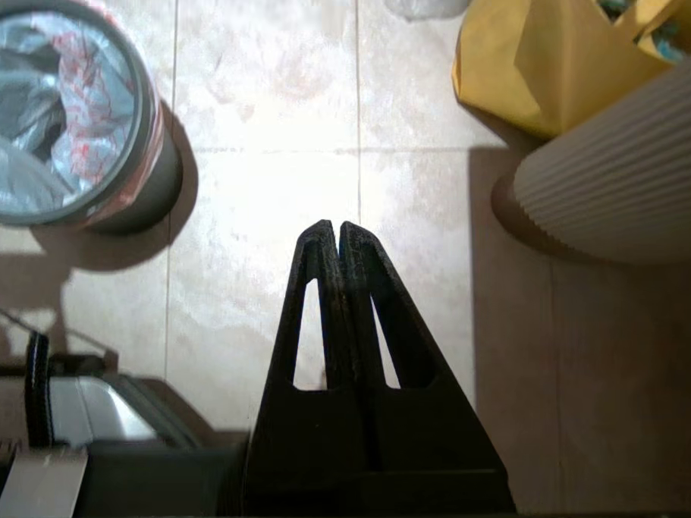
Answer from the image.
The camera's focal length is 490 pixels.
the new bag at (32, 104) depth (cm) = 59.2
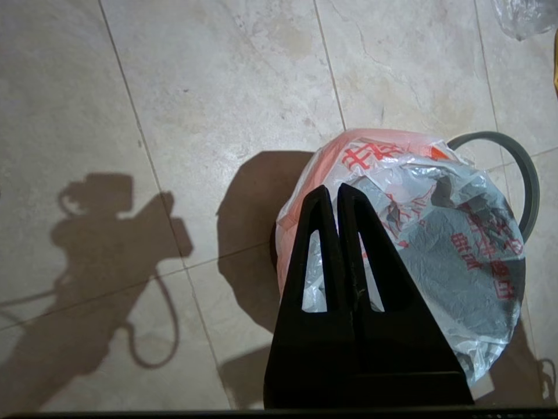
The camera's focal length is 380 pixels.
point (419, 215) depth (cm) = 40.8
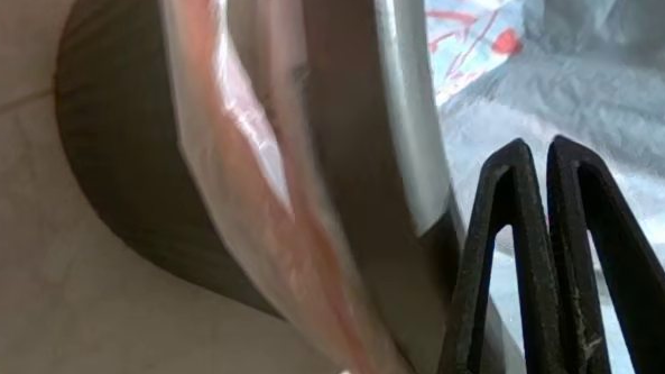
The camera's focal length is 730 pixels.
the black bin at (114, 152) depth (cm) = 30.7
